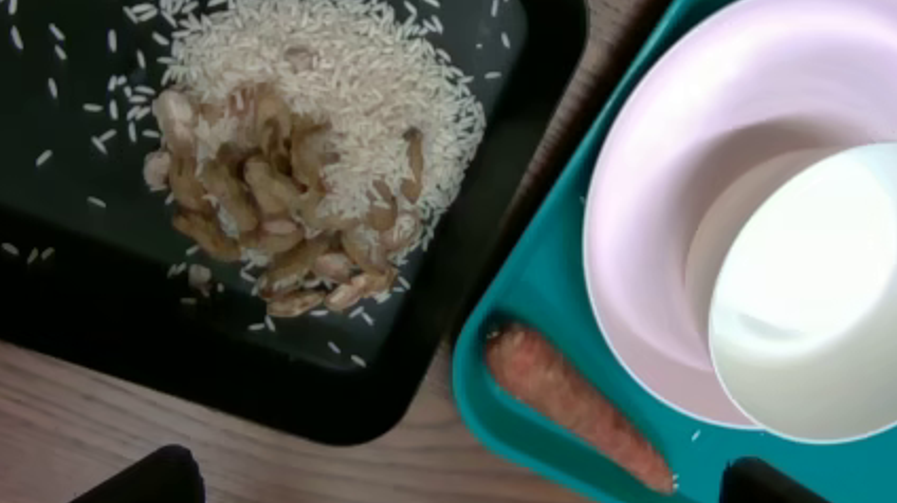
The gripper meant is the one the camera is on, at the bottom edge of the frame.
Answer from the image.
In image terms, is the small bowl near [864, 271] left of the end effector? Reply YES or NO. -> NO
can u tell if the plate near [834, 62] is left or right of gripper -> right
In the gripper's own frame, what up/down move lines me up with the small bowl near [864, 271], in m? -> 0.069 metres down
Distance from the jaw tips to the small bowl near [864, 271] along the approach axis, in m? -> around 0.188 metres
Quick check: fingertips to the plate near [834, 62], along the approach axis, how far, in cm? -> around 20.2 centimetres
